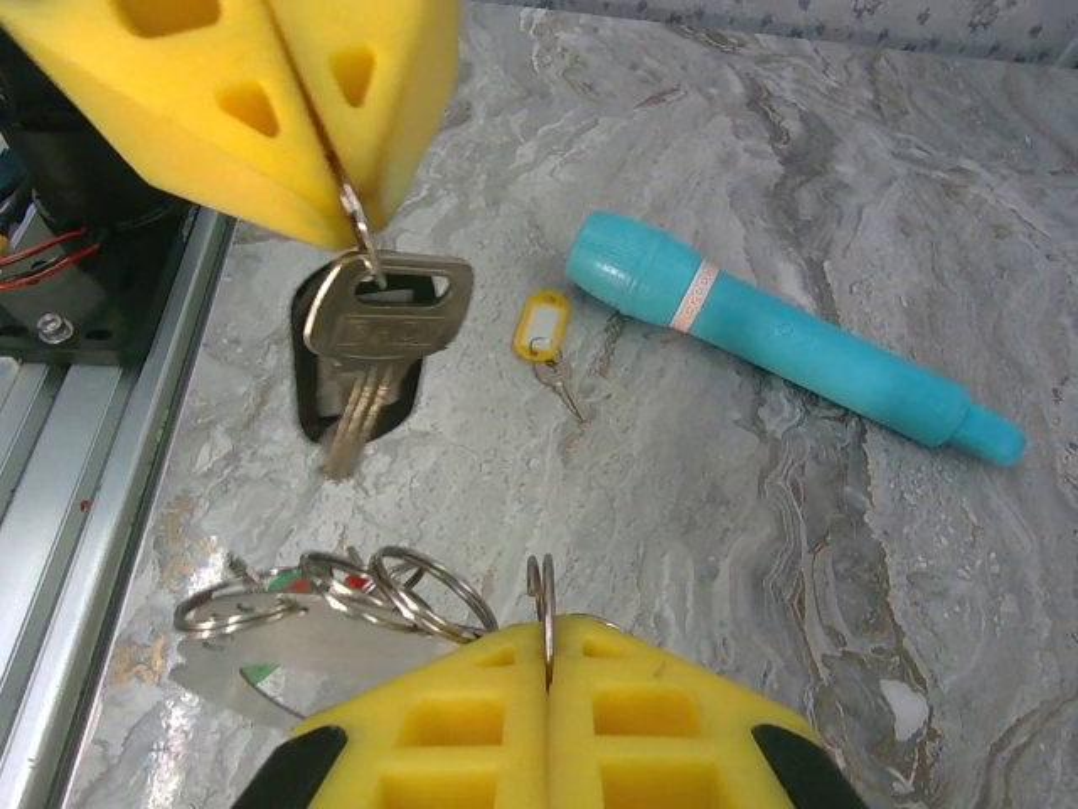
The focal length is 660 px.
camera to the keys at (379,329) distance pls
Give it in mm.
94 millimeters, roughly.
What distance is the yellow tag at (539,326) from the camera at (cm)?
It's about 33 centimeters away.
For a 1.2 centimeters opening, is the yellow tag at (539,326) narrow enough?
no
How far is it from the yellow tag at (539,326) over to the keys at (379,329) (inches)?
Roughly 9 inches.
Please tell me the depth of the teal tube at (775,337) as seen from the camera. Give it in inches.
Around 12 inches.
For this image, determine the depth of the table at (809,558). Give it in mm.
It's 281 millimeters away.
